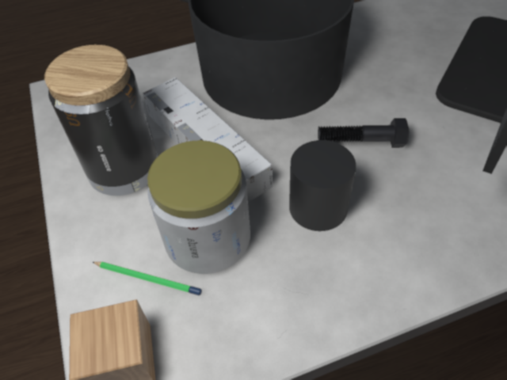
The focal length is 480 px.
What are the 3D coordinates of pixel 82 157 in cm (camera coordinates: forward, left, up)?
(49.1, 17.5, 3.3)

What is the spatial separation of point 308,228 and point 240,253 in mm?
79

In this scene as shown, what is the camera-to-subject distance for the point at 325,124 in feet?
1.955

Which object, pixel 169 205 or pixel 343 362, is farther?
pixel 343 362

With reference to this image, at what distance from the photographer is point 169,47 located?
1.981 metres

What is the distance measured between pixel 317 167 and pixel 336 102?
19.3cm

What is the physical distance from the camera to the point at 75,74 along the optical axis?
1.445 ft

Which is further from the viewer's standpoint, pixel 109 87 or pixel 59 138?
pixel 59 138

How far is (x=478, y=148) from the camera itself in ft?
1.838

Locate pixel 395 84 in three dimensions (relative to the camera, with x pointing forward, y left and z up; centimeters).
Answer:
(63.9, -19.0, 14.2)

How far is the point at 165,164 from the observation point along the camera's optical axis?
1.382ft

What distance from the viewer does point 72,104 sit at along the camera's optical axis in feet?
1.421

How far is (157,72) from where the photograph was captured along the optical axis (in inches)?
26.65

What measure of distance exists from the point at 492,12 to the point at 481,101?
23.3 centimetres

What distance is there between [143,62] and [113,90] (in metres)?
0.276

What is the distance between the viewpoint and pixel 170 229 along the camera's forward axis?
414 mm

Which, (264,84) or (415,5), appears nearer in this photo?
(264,84)
